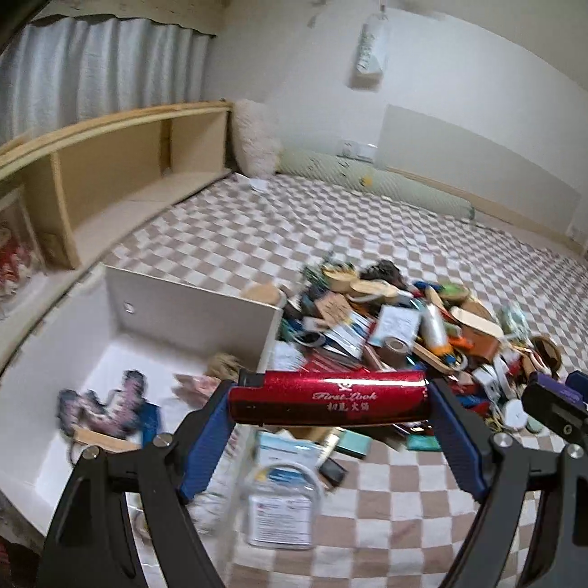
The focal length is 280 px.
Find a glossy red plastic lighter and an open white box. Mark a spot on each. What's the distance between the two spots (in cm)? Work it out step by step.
Glossy red plastic lighter: pixel (330, 398), depth ~ 10.2 cm
Open white box: pixel (197, 299), depth ~ 30.3 cm
Difference across the image ~ 16.4 cm
Depth difference = 30.3 - 10.2 = 20.1 cm
Total distance = sqrt(difference across the image**2 + depth difference**2) = sqrt(16.4**2 + 20.1**2) = 25.9 cm
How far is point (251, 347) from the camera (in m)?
0.336
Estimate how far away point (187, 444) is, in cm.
6.9
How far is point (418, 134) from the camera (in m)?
1.012
